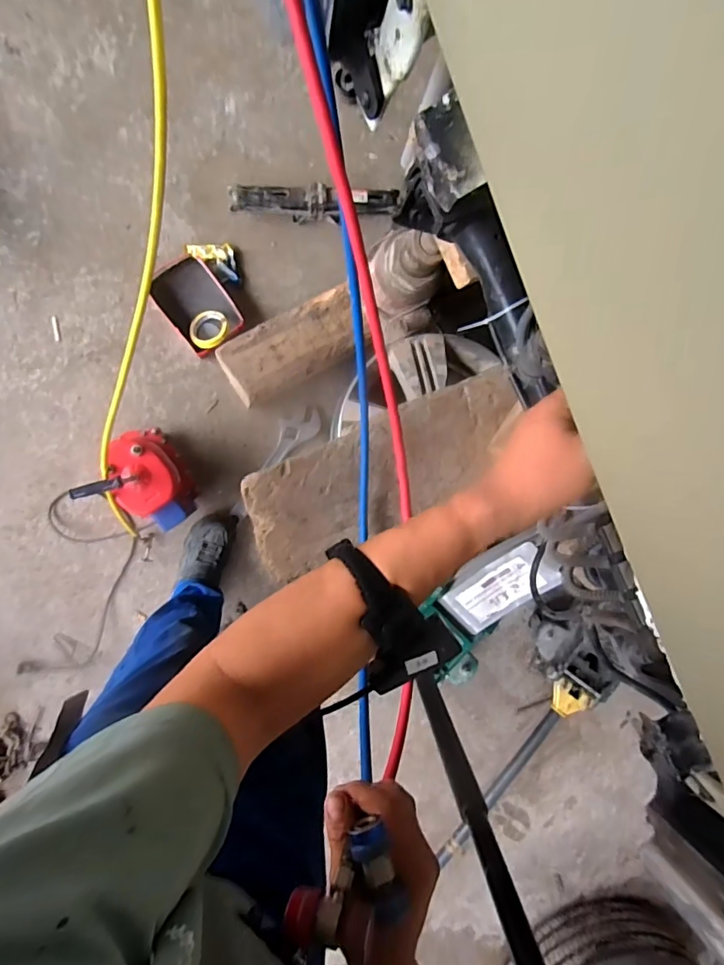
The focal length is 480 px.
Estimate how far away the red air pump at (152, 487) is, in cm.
108.4
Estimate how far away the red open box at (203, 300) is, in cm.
115.8
